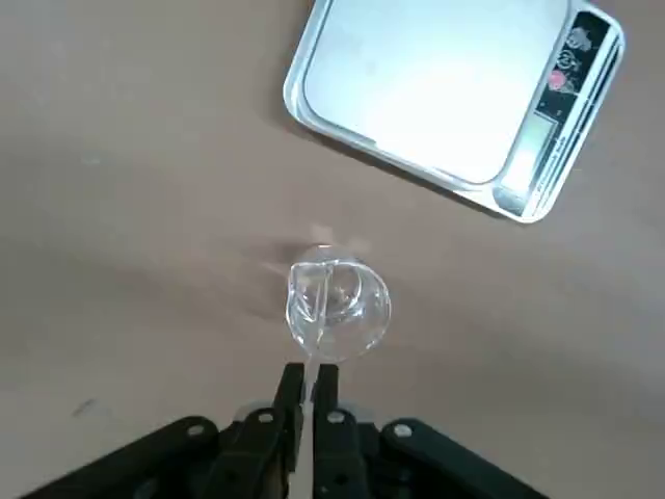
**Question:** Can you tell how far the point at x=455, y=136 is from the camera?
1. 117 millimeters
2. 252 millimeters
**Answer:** 2.

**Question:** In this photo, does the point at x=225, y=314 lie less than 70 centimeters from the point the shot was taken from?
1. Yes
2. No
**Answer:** 1.

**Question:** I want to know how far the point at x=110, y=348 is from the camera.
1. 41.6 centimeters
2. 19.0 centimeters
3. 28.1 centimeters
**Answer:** 3.

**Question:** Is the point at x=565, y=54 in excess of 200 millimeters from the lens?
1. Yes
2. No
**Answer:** 1.

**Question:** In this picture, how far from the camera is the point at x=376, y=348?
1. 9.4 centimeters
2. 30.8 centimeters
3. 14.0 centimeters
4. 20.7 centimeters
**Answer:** 2.

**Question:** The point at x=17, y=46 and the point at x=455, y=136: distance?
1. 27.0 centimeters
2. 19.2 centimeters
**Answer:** 1.

